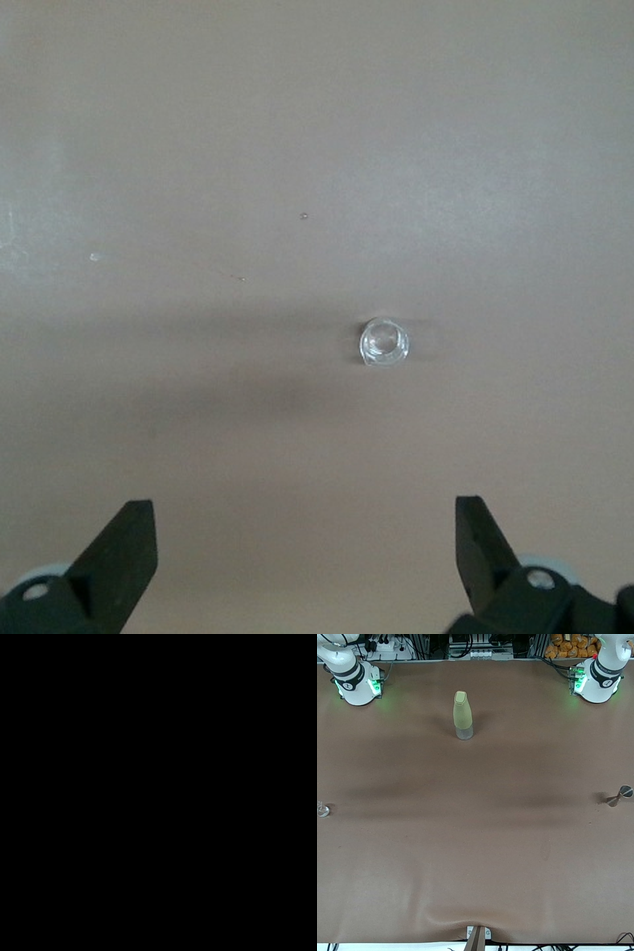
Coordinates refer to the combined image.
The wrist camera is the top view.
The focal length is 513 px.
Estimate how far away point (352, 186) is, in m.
0.573
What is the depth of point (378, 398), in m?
0.604
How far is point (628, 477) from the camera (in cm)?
60.5
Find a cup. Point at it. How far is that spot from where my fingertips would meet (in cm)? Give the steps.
Where the fingertips would meet: at (307, 505), depth ≈ 16.4 cm
Cup: at (383, 341), depth ≈ 59.3 cm
Forward = object depth − fingertip depth = 59.3 − 16.4 = 42.9 cm
Right of the fingertips ≈ 6.0 cm
Down from the fingertips ≈ -3.4 cm
Total distance = √(forward² + right² + down²) = √(42.9² + 6.0² + (-3.4)²) = 43.5 cm
